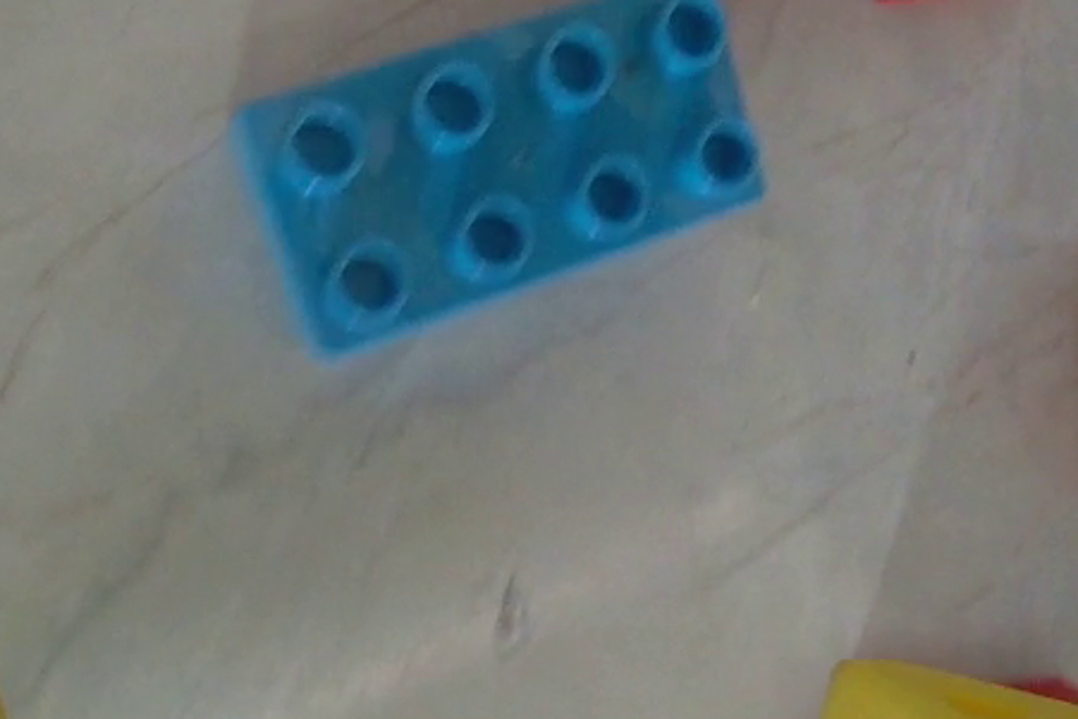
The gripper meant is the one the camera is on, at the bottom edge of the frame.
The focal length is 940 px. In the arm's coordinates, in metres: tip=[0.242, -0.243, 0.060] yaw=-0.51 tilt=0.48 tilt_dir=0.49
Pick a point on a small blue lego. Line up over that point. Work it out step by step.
Small blue lego: pixel (436, 180)
Going straight down, the gripper lands at: (329, 587)
Error right in the picture ≈ 0.009 m
Error up in the picture ≈ 0.055 m
Picture right, in the arm's axes = (cos(yaw), sin(yaw)) = (cos(-0.51), sin(-0.51)) = (0.873, -0.488)
Picture up, in the arm's axes = (-sin(yaw), cos(yaw)) = (0.488, 0.873)
Move = error right * picture right + error up * picture up = 0.009 * (0.873, -0.488) + 0.055 * (0.488, 0.873) = (0.035, 0.044) m
Target = tip + move = (0.242, -0.243) + (0.035, 0.044) = (0.277, -0.199) m
Distance to move = sqrt(0.035^2 + 0.044^2) = 0.056 m
Lined up already (within 0.02 m)? 0.056 >= 0.02, so no
